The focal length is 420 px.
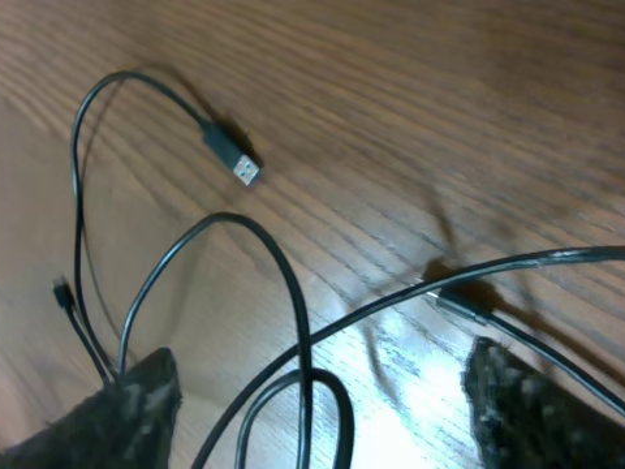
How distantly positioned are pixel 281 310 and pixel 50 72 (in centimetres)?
26.5

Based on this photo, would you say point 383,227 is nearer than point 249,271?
Yes

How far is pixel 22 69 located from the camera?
13.53 inches

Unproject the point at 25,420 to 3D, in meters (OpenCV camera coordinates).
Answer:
(-0.293, 0.189, 0.428)

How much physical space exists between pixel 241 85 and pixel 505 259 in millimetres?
163

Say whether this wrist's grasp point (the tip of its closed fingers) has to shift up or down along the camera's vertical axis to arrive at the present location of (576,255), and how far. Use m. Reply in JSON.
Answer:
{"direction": "up", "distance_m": 0.026}

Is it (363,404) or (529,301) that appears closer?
(529,301)

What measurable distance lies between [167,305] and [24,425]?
28.3 cm

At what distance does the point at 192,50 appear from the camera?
0.249 metres

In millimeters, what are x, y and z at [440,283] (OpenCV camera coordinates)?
(58, 22, 190)

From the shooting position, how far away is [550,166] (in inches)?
6.49

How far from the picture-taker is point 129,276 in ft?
1.010

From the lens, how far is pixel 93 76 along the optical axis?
29.9 centimetres

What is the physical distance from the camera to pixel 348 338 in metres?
0.222

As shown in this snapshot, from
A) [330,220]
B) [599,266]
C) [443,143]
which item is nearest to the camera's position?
[599,266]

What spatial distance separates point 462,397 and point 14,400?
45.7 centimetres

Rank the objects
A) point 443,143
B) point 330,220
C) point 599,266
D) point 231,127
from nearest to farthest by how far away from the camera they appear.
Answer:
point 599,266 < point 443,143 < point 330,220 < point 231,127

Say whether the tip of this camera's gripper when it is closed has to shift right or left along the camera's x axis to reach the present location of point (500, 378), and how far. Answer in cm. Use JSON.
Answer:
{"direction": "right", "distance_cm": 3.5}

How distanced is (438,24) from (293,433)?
0.228 meters

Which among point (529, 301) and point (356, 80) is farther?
point (356, 80)

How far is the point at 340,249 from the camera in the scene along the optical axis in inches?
8.54

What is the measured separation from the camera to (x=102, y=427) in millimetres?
63

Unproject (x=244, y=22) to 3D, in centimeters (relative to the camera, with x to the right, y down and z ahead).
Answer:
(-3.7, -11.5, 22.8)

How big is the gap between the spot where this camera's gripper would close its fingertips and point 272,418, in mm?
180

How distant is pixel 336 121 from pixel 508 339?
12.7 centimetres

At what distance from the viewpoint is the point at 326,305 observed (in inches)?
8.88

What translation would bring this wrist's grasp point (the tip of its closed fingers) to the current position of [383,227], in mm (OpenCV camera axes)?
(34, -38, 109)
